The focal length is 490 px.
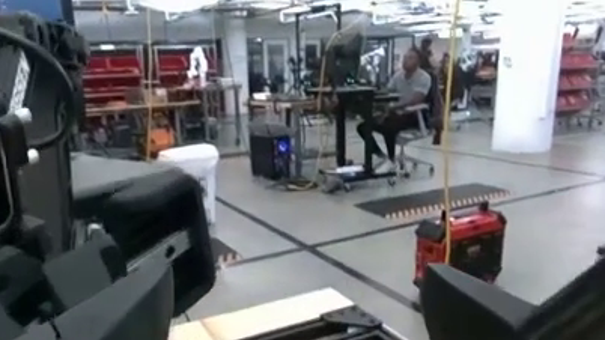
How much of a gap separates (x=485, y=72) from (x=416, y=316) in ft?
14.874

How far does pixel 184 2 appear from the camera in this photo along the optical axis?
5523mm

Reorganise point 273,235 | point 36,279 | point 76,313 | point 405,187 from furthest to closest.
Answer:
point 405,187 → point 273,235 → point 36,279 → point 76,313

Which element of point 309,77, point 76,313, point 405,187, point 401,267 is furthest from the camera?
point 309,77

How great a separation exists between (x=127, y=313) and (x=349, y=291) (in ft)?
9.014

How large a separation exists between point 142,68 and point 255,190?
6.327 feet

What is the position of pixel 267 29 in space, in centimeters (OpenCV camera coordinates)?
(-43.5, -165.0, 584.7)

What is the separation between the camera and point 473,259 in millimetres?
2692

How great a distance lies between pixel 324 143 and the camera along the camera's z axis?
18.093 ft

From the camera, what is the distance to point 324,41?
5229mm

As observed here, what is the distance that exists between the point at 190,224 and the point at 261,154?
508.0 centimetres

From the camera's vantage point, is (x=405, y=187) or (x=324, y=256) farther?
(x=405, y=187)

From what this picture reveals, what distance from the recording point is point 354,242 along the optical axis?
3.463 m

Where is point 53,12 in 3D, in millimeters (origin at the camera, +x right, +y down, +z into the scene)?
(-425, -269, 806)

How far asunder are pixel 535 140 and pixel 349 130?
2.074 meters

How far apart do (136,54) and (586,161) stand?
195.14 inches

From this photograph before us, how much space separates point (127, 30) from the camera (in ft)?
17.744

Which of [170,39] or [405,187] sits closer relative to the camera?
[405,187]

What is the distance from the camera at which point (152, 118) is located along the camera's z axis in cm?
542.8

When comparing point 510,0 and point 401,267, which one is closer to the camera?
point 401,267

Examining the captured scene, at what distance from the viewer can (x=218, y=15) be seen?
5.688 metres

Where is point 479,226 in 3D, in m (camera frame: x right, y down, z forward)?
(0.916, 0.300, 2.642)

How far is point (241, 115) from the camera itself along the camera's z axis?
582.9 centimetres
